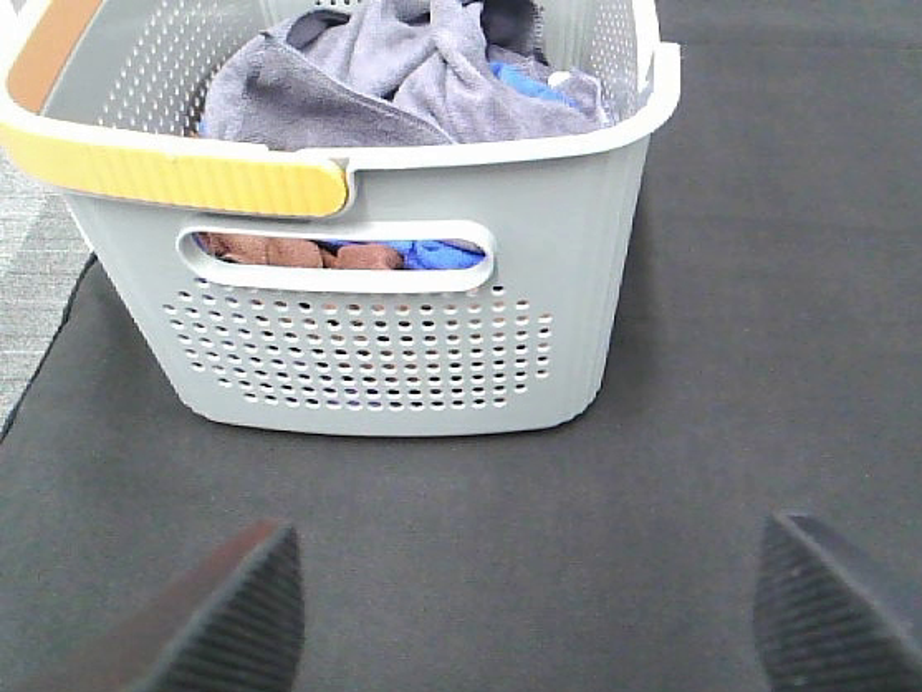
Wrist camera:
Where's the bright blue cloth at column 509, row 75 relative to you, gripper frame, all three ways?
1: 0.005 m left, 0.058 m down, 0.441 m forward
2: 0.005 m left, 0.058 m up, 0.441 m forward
2
